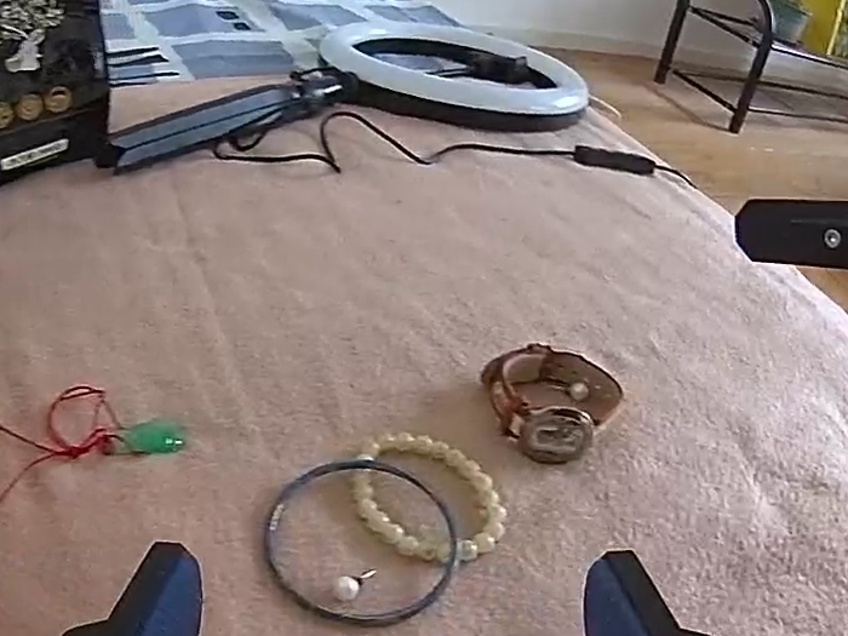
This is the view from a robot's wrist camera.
If columns are counted from the image's left edge, is the red watch's column number minus the green charm's positive or negative?
=> positive
To drag the green charm away from the red watch, should I pull it rightward in the picture?
=> no
